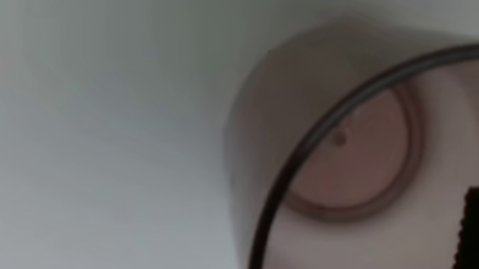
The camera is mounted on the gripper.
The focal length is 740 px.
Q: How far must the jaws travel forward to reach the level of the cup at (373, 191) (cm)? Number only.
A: 6.7
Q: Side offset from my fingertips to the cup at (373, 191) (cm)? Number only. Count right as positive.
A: 4.5
